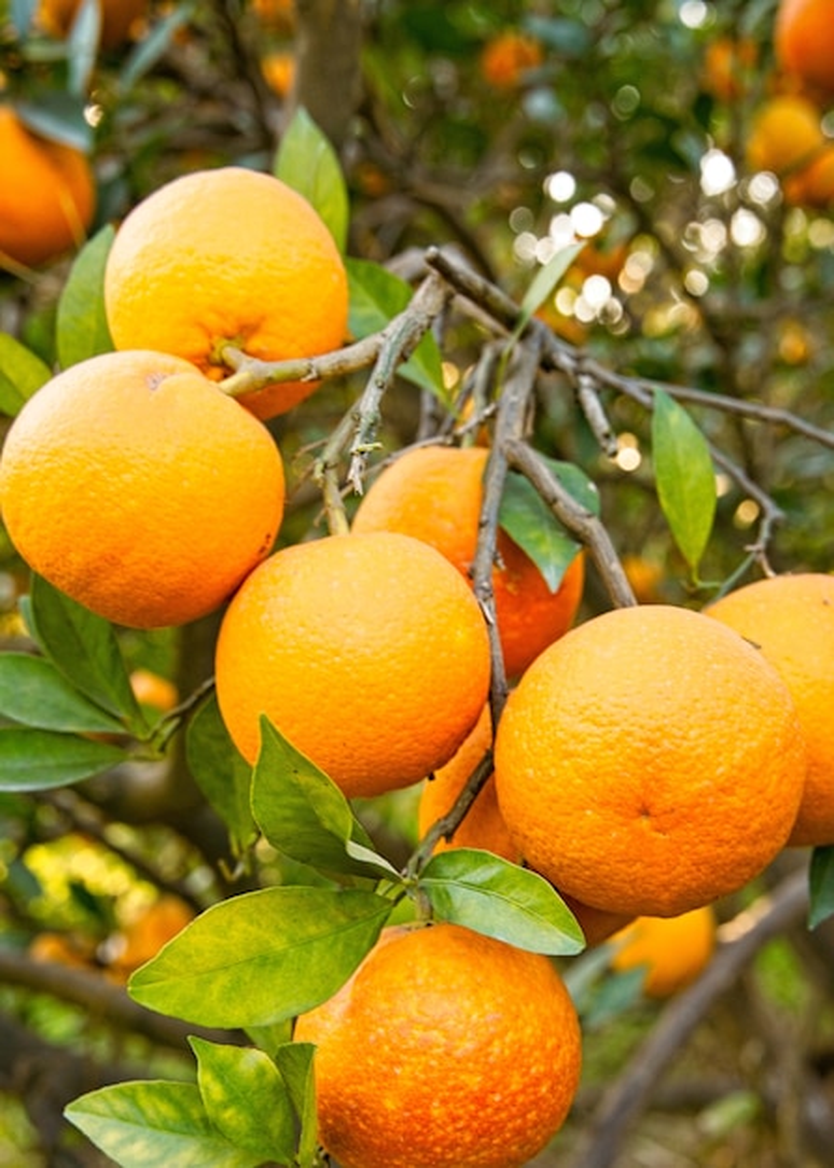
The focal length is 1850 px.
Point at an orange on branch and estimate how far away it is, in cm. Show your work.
Pixel: (228, 278)
Edge pixels: (116, 236), (346, 321)
Span in pixels = √((346 - 116)² + (321 - 236)²) = 245 px
Actual span ≈ 7.0 cm
Depth = focal length · actual span / span in pixels = 1850 · 7.0 / 245 = 52.9 cm
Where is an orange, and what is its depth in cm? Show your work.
Pixel: (648, 762)
Edge pixels: (528, 862), (767, 665)
Span in pixels = √((767 - 528)² + (862 - 665)²) = 310 px
Actual span ≈ 7.8 cm
Depth = focal length · actual span / span in pixels = 1850 · 7.8 / 310 = 46.5 cm
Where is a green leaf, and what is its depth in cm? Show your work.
Pixel: (262, 956)
Edge pixels: (135, 999), (392, 905)
Span in pixels = √((392 - 135)² + (999 - 905)²) = 274 px
Actual span ≈ 6.8 cm
Depth = focal length · actual span / span in pixels = 1850 · 6.8 / 274 = 45.9 cm
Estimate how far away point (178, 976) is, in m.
0.448
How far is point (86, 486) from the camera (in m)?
0.472
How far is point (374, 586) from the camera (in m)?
0.471
